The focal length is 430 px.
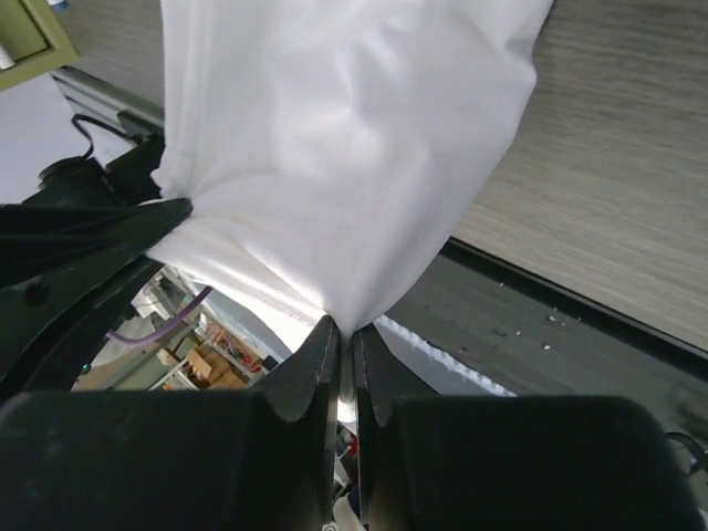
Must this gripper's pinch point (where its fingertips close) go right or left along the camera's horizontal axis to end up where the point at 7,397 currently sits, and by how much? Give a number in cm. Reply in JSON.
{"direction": "left", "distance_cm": 10.7}

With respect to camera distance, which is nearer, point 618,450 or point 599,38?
point 618,450

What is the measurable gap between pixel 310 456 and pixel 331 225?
0.12m

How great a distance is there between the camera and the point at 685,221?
15.8 cm

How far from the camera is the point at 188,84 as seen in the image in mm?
202

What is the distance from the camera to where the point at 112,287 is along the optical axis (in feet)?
0.57

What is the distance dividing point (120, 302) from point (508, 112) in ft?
0.56

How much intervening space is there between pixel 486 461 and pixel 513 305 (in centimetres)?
24.0

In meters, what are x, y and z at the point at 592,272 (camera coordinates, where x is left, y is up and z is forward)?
(-0.111, -0.004, 0.202)

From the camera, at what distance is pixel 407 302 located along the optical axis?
335 mm

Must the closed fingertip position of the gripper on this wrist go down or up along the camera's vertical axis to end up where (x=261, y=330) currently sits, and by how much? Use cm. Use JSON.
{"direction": "down", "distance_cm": 9.6}

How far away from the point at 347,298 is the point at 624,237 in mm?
122

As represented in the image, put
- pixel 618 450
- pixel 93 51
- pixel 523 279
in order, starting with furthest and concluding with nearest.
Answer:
pixel 93 51
pixel 523 279
pixel 618 450

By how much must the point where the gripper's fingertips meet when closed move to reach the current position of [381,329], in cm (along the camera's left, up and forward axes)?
(-2.6, -4.1, 25.0)

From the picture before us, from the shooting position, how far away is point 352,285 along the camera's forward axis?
14.7 centimetres

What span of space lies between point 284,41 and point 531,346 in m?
0.22

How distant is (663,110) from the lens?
14.0cm

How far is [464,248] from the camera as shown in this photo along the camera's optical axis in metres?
0.26

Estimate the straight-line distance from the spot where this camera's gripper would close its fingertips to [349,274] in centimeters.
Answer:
1.5

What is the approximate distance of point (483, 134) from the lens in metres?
0.16

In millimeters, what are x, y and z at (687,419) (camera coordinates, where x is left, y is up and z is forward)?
(-171, -80, 220)

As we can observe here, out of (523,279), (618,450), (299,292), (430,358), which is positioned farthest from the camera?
(430,358)

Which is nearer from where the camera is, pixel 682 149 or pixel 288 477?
pixel 288 477

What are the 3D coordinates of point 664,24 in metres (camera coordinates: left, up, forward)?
(-0.091, 0.071, 0.127)

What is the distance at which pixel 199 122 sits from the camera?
208 millimetres

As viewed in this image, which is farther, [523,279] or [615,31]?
[523,279]

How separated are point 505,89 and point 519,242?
3.46 inches
